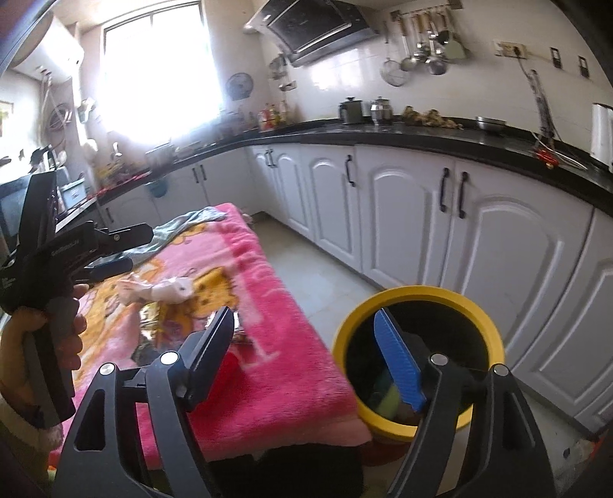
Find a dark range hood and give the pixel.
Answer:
[318,30]

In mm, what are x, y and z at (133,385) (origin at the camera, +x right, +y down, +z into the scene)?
(-61, 48, 57)

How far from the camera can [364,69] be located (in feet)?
3.549

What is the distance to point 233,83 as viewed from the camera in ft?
5.986

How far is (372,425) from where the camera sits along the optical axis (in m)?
0.211

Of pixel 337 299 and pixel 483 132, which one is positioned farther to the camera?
pixel 337 299

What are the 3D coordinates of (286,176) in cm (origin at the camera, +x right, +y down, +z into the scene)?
(-10.7, -45.1, 136.1)

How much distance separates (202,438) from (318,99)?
1988 mm

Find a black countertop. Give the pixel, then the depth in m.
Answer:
(422, 136), 0.511 m

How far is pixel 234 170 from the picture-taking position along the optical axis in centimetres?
174.5

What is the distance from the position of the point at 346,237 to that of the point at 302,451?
37.70 inches

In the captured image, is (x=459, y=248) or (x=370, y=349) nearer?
(x=370, y=349)

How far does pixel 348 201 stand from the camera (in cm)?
96.1

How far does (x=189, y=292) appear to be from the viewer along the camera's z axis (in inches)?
14.94

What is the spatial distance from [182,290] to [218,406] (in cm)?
21.7

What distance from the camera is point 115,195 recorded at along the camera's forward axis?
1.293 metres

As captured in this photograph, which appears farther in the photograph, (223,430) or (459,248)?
(459,248)

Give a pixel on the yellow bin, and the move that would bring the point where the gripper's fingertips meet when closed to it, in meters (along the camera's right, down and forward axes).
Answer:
(417, 294), offset (0.203, 0.041, 0.255)

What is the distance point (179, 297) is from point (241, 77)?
2391 millimetres

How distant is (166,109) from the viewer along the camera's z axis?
5.260 feet

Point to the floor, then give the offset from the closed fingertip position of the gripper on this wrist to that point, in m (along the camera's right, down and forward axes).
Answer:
(314, 276), offset (0.055, 0.098, 1.179)
